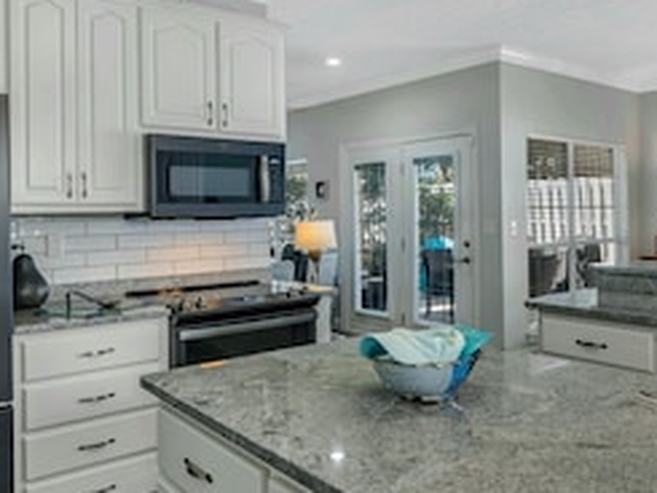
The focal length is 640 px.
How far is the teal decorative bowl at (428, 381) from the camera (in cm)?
137.8
